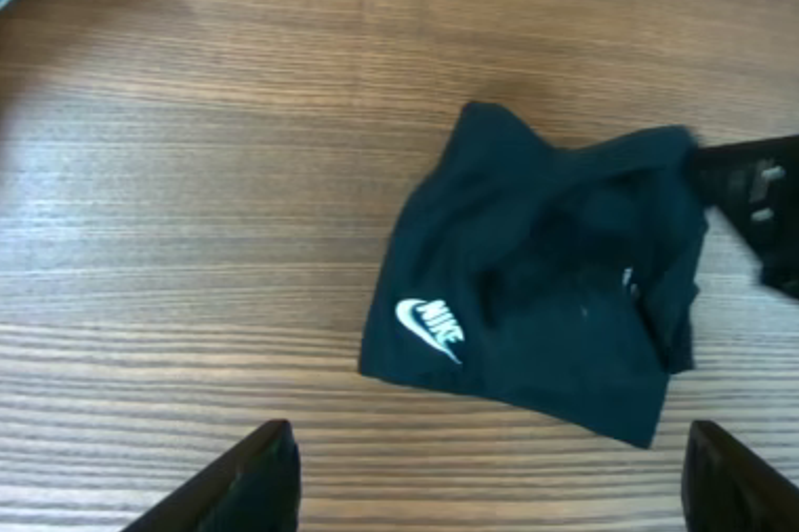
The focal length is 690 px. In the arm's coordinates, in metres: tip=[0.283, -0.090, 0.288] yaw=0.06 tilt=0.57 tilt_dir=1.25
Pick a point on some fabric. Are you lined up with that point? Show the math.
Fabric: at (535, 289)
Spot straight below the gripper: (372, 310)
Error right in the picture ≈ 0.090 m
Error up in the picture ≈ 0.013 m
Picture right, in the arm's axes = (cos(yaw), sin(yaw)) = (cos(0.06), sin(0.06)) = (0.998, 0.060)
Picture up, in the arm's axes = (-sin(yaw), cos(yaw)) = (-0.060, 0.998)
Move = error right * picture right + error up * picture up = 0.090 * (0.998, 0.060) + 0.013 * (-0.060, 0.998) = (0.089, 0.018) m
Goal = tip + move = (0.283, -0.090) + (0.089, 0.018) = (0.372, -0.072) m
Distance to move = sqrt(0.089^2 + 0.018^2) = 0.091 m
Lined up (within 0.02 m)? 0.091 >= 0.02, so no
